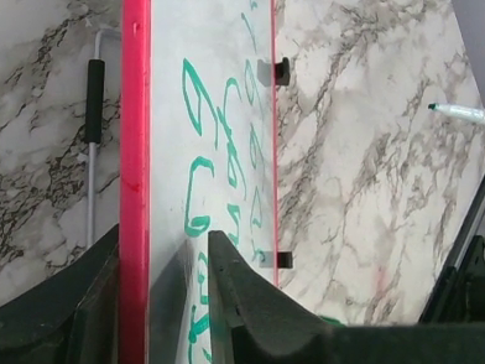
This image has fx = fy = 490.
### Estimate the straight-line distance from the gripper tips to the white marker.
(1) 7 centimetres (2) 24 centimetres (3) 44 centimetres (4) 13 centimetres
2

